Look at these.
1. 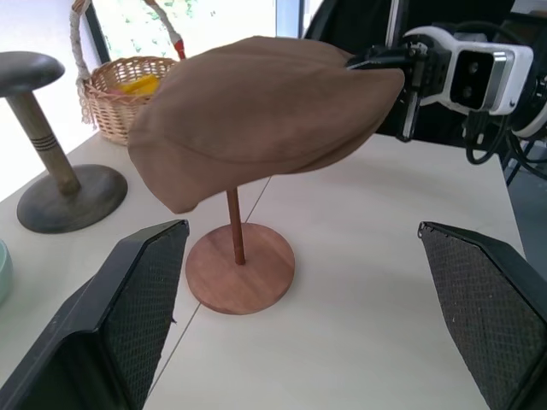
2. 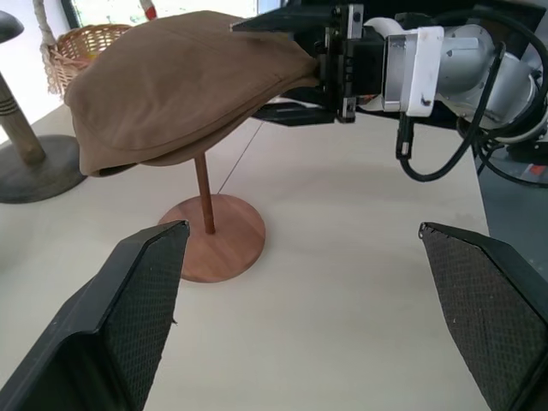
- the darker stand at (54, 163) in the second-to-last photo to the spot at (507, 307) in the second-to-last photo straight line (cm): 56.0
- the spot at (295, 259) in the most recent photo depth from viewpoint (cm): 40.8
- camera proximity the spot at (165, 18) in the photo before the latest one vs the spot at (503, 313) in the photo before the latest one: spot at (503, 313) in the photo before the latest one
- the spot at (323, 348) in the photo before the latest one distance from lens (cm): 34.9
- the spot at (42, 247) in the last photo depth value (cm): 40.1
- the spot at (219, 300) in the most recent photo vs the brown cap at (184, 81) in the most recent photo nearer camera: brown cap at (184, 81) in the most recent photo
